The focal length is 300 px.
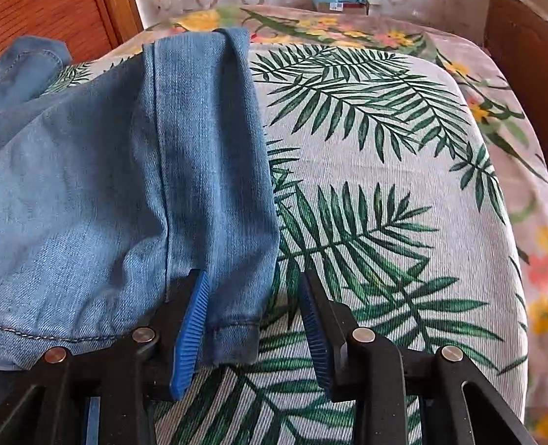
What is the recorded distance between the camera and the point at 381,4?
4.601ft

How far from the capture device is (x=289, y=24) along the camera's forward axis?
1026 millimetres

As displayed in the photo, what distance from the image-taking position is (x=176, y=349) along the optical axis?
0.08m

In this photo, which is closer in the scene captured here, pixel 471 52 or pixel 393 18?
pixel 471 52

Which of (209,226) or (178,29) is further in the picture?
(178,29)

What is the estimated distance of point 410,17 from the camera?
1.41m

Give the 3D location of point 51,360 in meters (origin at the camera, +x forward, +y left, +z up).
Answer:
(0.063, 0.061, -0.040)

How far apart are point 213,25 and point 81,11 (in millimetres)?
545

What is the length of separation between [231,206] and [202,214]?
0.02 meters

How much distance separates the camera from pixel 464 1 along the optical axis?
3.917 feet

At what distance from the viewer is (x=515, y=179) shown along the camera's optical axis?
20.84 inches

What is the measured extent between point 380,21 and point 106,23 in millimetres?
1157

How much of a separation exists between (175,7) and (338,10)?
44.26 inches

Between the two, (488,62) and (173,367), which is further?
(488,62)

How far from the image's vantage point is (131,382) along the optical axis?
6.2 centimetres

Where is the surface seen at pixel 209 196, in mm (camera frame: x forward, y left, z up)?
(148, 32, 13)

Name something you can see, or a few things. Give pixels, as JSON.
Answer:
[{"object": "jeans", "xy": [99, 182]}, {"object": "palm-leaf cover", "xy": [378, 162]}]

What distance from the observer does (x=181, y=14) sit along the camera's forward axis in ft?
5.56
